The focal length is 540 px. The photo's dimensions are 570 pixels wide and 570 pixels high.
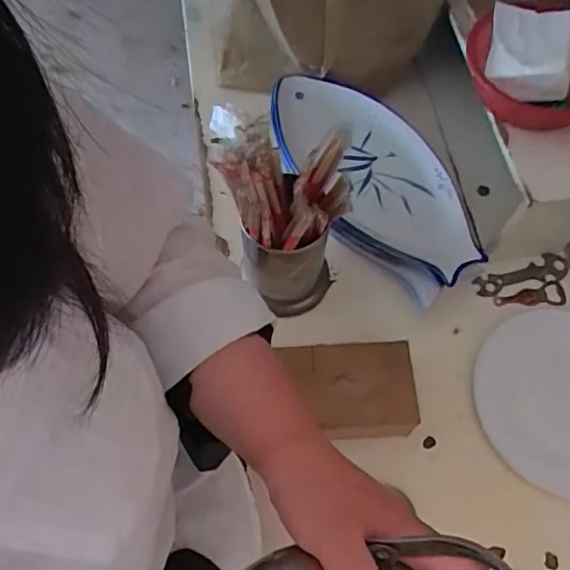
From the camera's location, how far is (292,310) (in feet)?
2.358

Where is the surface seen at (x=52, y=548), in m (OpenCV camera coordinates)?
(-0.092, 0.104, 0.214)

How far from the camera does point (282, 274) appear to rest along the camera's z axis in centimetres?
61.4

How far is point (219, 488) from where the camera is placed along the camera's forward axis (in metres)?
0.479

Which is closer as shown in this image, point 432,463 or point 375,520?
point 375,520

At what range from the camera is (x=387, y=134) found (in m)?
0.752

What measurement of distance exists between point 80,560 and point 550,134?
0.674m

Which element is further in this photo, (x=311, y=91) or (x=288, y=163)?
(x=311, y=91)

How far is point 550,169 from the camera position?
2.154 ft

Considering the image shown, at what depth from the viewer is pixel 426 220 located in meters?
0.717

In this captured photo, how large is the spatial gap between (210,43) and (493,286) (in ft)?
1.826

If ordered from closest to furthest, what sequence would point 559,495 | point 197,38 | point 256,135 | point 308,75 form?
1. point 256,135
2. point 559,495
3. point 308,75
4. point 197,38

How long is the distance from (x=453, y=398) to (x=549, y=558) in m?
0.195

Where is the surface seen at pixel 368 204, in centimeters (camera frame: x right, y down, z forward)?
(11.2, -10.7, 72.2)

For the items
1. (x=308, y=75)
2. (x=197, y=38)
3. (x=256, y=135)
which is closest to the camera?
(x=256, y=135)

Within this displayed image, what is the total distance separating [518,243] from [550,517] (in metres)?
0.330

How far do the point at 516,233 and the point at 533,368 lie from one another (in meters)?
0.168

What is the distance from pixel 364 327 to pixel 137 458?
1.693 feet

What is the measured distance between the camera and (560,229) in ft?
2.243

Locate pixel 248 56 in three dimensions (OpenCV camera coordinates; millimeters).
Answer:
(-55, -339, 806)

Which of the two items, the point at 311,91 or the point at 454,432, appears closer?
the point at 454,432

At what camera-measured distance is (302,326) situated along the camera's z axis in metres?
0.777

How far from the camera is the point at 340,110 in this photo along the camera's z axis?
784mm
